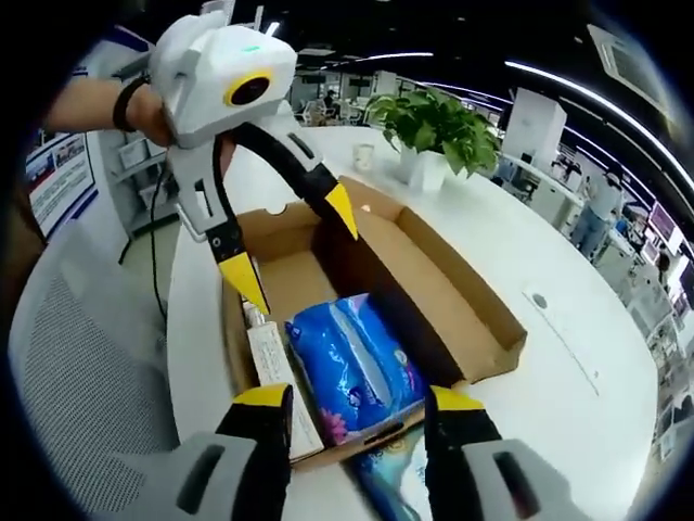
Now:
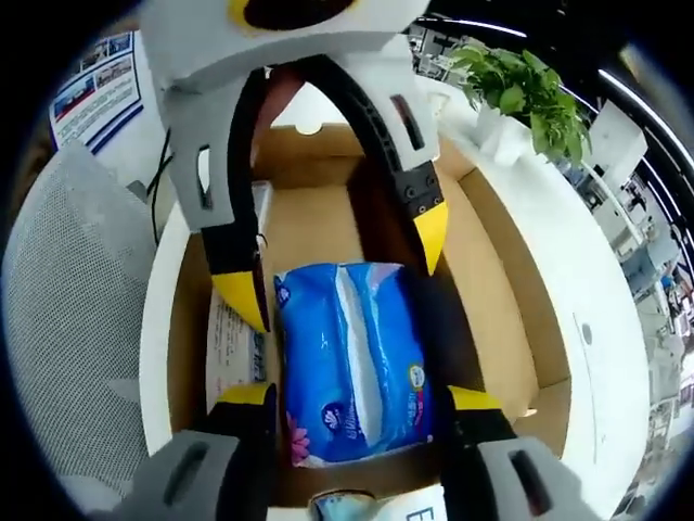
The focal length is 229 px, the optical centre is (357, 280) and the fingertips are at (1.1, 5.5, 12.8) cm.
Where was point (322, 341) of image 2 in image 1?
[333, 352]
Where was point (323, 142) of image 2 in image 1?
[289, 218]
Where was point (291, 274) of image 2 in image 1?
[297, 316]
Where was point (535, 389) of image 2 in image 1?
[499, 351]
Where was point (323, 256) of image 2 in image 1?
[315, 300]
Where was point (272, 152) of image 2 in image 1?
[253, 232]
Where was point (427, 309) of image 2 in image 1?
[394, 315]
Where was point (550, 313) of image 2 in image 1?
[494, 298]
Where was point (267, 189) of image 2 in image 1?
[254, 263]
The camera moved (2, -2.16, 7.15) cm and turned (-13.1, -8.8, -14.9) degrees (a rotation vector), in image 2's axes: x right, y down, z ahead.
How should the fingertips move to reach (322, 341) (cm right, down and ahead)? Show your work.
In image 1: (333, 352)
Lens distortion: small
Corrected for the turn = (333, 352) rotated by (13.1, 8.8, 14.9) degrees = (358, 294)
Disparity in y = 294 - 341 = -47 px
Pixels from centre = 294 - 280 = 14 px
Depth = (focal length * move down - pixels from centre * move ahead) / disparity = (229 * (-2.16) - 14 * 7.15) / (-47) = (-494.64 - 100.1) / (-47) = -594.74 / (-47) = 12.7 cm
Right of the camera = (x - centre x) * depth / focal length = (322 - 357) * 12.7 / 229 = -1.9 cm
Down from the camera = (y - centre y) * depth / focal length = (341 - 280) * 12.7 / 229 = 3.4 cm
From the fingertips = (right, down, depth) - fingertips = (-1.9, 3.4, 12.7) - (1.1, 5.5, 12.8) = (-3.0, -2.1, -0.1) cm
If I closed now, would that point be between the fingertips? no
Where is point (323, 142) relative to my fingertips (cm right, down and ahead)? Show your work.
In image 1: (289, 218)
Lens distortion: large, but it has little effect on this depth
Corrected for the turn = (289, 218) rotated by (13.1, 8.8, 14.9) degrees = (347, 148)
Disparity in x = 347 - 323 = 24 px
Pixels from centre = 347 - 357 = -10 px
Depth = (focal length * move right - pixels from centre * move ahead) / disparity = (229 * 2 - (-10) * 7.15) / 24 = (458 - (-71.5)) / 24 = 529.5 / 24 = 22.1 cm
Right of the camera: about -3.8 cm
Down from the camera: about -15.5 cm
From the fingertips = (right, down, depth) - fingertips = (-3.8, -15.5, 22.1) - (1.1, 5.5, 12.8) = (-4.9, -21.0, 9.3) cm
If I closed now, would that point be between the fingertips? no
